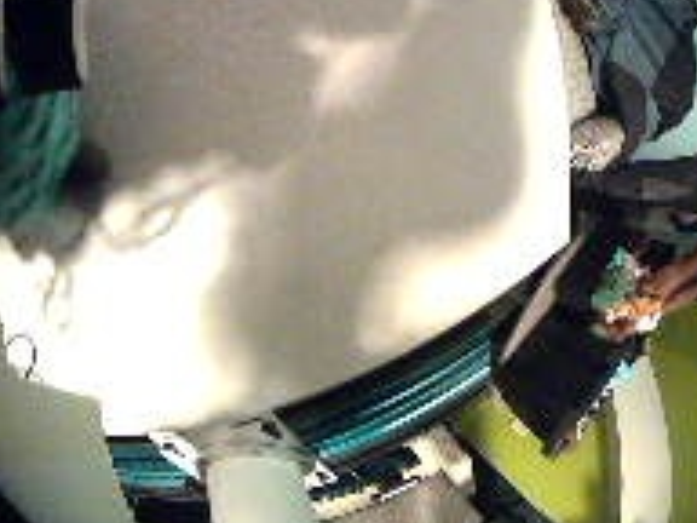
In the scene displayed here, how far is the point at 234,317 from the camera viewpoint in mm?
148

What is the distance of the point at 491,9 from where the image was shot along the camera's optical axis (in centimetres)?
10.8

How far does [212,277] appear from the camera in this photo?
5.29 inches

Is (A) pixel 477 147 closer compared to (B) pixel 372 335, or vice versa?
(A) pixel 477 147

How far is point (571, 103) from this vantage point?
55.6cm

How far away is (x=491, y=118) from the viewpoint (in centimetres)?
14.3

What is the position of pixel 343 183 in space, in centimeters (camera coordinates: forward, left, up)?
(13.3, 0.3, 3.9)

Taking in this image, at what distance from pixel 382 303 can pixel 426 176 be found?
83mm

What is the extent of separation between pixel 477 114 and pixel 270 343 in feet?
0.616

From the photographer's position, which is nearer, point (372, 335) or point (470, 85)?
point (470, 85)

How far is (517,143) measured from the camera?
0.522 ft

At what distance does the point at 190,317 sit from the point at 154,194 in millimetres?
67

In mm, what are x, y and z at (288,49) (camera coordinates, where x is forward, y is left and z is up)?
(96, 30, 93)

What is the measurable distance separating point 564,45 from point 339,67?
89.3 centimetres

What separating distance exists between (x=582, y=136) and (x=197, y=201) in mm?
885

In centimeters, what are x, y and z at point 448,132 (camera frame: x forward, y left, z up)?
(13.8, -5.9, 7.3)

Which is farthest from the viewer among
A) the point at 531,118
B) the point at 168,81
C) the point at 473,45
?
the point at 531,118

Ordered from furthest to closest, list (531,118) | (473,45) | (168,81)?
(531,118)
(473,45)
(168,81)

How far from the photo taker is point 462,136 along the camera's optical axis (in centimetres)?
14.3

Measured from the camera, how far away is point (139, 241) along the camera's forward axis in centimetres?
11.5

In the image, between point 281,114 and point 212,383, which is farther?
point 212,383

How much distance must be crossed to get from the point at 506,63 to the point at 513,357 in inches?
36.68

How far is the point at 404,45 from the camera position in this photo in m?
0.109
